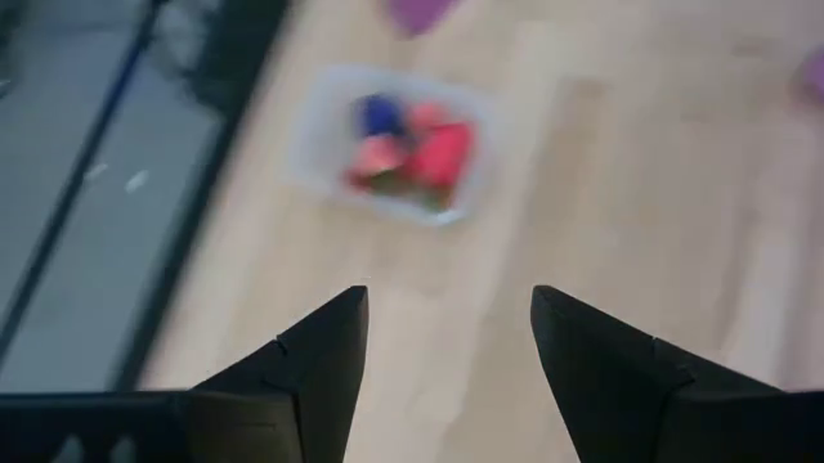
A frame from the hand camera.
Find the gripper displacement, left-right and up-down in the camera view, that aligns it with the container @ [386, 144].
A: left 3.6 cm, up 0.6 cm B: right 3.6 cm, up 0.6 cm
A
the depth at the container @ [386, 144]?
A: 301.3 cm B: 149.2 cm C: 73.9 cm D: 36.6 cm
D
